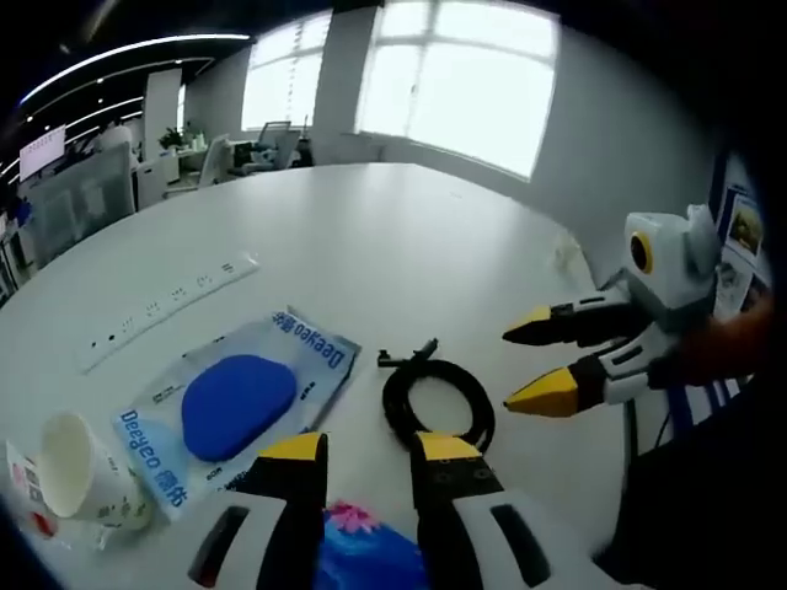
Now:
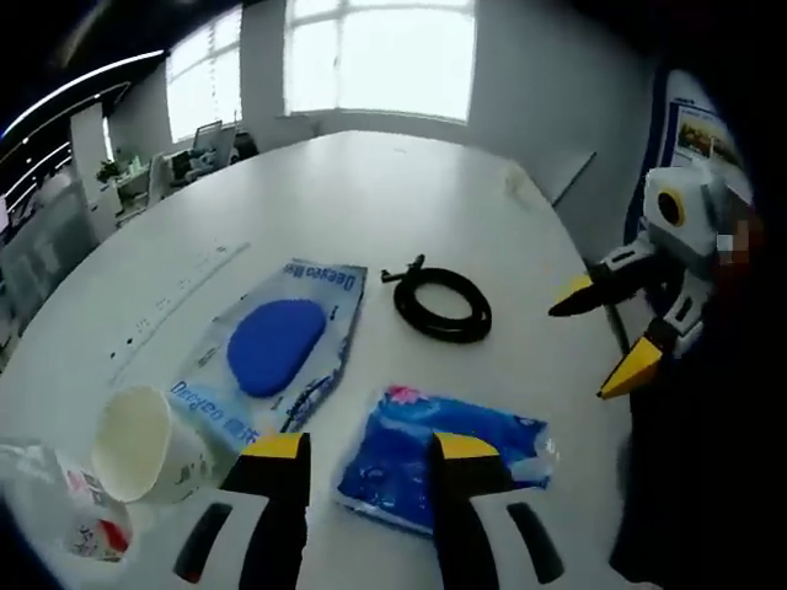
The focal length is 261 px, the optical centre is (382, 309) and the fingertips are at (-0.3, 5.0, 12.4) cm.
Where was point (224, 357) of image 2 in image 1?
[180, 401]
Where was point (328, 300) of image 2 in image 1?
[307, 373]
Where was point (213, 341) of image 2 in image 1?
[174, 379]
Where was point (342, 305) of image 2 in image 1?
[319, 384]
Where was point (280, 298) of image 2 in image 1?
[257, 353]
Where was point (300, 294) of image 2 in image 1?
[279, 355]
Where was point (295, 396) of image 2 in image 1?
[234, 473]
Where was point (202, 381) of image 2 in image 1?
[153, 418]
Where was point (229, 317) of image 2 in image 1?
[197, 358]
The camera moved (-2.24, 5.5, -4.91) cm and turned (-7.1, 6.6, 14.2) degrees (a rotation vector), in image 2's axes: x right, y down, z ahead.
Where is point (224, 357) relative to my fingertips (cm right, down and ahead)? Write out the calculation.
Match in image 1: (180, 401)
Lens distortion: too large to triangulate
Estimated depth ≈ 19.8 cm
Right of the camera ≈ -14.1 cm
Down from the camera ≈ 4.2 cm
Offset = (right, down, depth) − fingertips = (-14.1, 4.2, 19.8) − (-0.3, 5.0, 12.4) = (-13.8, -0.8, 7.4) cm
Between the fingers? no
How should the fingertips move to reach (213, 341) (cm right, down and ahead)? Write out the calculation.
Match in image 1: (174, 379)
Lens distortion: too large to triangulate
Estimated depth ≈ 20.8 cm
Right of the camera ≈ -16.0 cm
Down from the camera ≈ 3.0 cm
Offset = (right, down, depth) − fingertips = (-16.0, 3.0, 20.8) − (-0.3, 5.0, 12.4) = (-15.7, -2.0, 8.4) cm
Between the fingers? no
